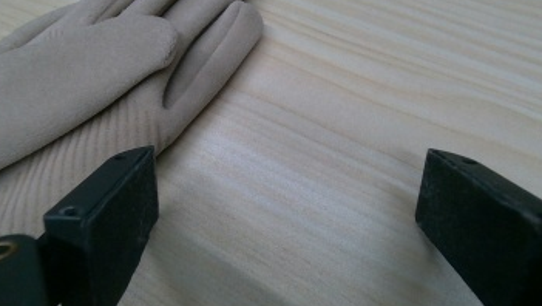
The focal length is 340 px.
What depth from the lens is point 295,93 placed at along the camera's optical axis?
127 millimetres

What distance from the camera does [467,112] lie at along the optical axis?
4.96 inches

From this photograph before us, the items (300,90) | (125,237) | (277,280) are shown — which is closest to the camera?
(125,237)

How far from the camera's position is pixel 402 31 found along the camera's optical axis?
0.471 feet

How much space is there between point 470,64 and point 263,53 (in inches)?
3.26

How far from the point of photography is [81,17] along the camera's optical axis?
0.116 meters

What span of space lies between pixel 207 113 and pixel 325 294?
0.232ft

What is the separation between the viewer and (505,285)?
67mm

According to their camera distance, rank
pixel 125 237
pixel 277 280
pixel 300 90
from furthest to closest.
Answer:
1. pixel 300 90
2. pixel 277 280
3. pixel 125 237

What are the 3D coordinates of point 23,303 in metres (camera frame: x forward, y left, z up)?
(0.043, 0.032, -0.020)

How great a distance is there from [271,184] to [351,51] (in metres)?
0.067

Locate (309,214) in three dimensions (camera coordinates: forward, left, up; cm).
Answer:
(10.6, -1.2, -1.9)

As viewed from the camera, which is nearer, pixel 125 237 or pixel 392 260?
pixel 125 237

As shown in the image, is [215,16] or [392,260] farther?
[215,16]

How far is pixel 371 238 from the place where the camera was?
104 mm

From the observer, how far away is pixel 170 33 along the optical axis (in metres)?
0.101

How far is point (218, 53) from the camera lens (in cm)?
12.7

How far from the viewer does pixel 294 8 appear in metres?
0.148

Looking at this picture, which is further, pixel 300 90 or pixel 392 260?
pixel 300 90

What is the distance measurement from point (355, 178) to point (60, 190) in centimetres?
8.8

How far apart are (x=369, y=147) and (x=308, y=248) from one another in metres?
0.041

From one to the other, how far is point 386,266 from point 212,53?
0.095 m

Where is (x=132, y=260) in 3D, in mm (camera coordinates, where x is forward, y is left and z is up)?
(72, 30, -23)
